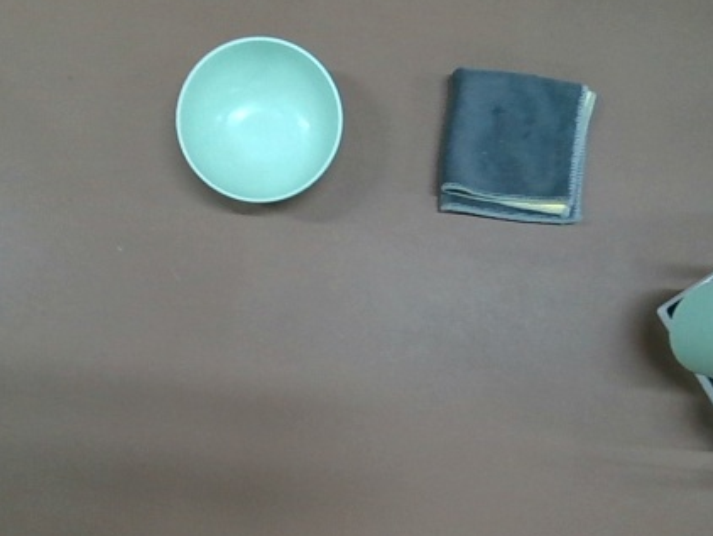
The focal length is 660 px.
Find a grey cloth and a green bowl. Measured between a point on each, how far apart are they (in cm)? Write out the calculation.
Grey cloth: pixel (512, 161), depth ≈ 56.6 cm
Green bowl: pixel (261, 102), depth ≈ 57.0 cm
Gap in the image plane ≈ 22.5 cm
Depth gap = 57.0 − 56.6 = 0.4 cm
Distance = √(gap in the image plane² + depth gap²) = √(22.5² + 0.4²) = 22.5 cm
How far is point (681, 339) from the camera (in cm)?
51.2
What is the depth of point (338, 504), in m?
0.583
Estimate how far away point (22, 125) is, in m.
0.587
